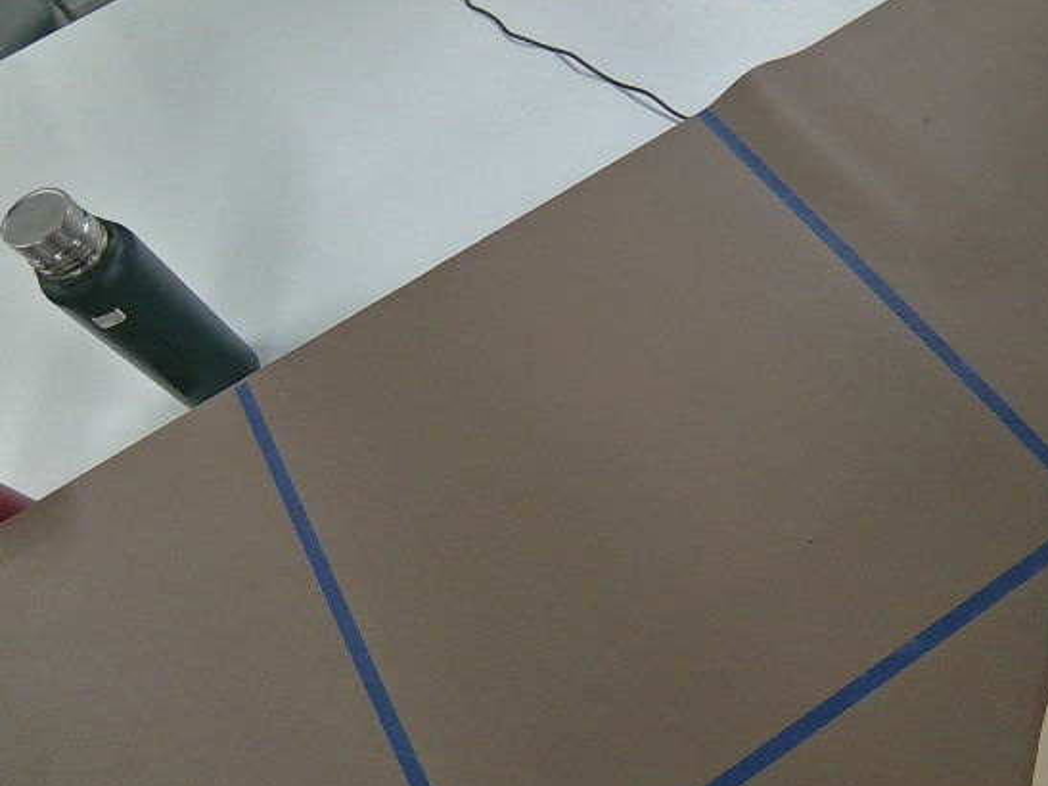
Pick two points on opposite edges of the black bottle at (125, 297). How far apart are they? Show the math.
True size ≈ 6.8 cm
Edge pixels: (91, 333), (160, 261)
Size in pixels = sqrt((160 - 91)^2 + (333 - 261)^2) = 100 px
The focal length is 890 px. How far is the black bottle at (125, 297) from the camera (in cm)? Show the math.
Distance = focal length * true size / size in pixels = 890 * 6.8 / 100 = 60.5 cm
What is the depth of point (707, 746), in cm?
47.8
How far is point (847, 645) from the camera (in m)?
0.491
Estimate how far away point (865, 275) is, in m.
0.599
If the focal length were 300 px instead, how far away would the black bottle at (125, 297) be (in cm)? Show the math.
Distance = focal length * true size / size in pixels = 300 * 6.8 / 100 = 20.4 cm
